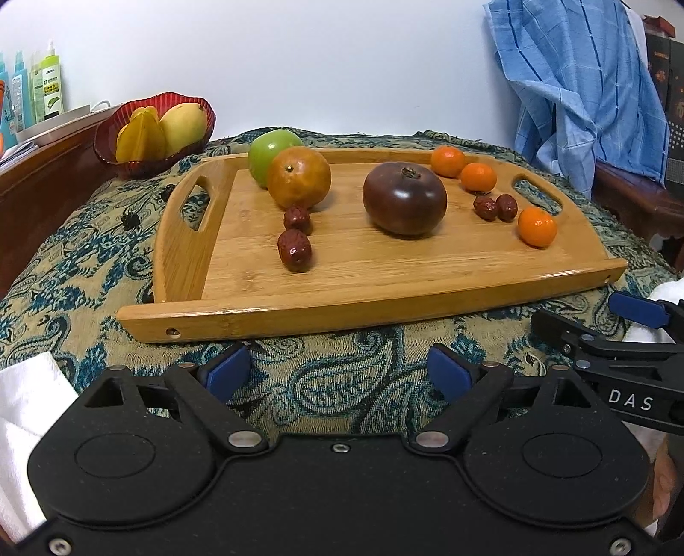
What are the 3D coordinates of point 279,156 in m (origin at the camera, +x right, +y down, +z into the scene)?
(-0.049, -0.092, 0.245)

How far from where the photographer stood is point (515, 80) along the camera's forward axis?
565mm

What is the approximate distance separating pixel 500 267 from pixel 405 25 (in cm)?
65.9

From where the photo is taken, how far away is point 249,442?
5.9 centimetres

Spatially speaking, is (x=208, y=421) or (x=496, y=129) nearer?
(x=208, y=421)

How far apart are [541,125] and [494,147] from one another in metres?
0.249

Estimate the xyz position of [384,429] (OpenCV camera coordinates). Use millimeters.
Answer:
(21, 77, 139)

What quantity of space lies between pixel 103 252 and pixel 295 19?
24.08 inches

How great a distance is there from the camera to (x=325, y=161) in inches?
9.93

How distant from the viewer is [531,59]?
56.3cm

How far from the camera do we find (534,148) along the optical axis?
699 millimetres

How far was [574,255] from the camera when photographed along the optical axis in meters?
0.232

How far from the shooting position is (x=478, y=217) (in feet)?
0.904

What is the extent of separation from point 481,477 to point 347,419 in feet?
0.338

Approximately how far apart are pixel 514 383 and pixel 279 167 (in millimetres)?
219

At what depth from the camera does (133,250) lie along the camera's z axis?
8.96 inches

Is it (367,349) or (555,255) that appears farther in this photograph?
(555,255)

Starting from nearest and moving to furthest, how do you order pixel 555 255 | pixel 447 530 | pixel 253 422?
pixel 447 530 < pixel 253 422 < pixel 555 255

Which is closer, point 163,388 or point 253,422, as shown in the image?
point 163,388

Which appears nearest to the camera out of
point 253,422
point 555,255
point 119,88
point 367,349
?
point 253,422

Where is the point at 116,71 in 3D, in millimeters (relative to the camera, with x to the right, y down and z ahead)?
(-523, -463, 497)

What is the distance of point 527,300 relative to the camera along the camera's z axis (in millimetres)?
192

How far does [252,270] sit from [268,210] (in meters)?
0.083
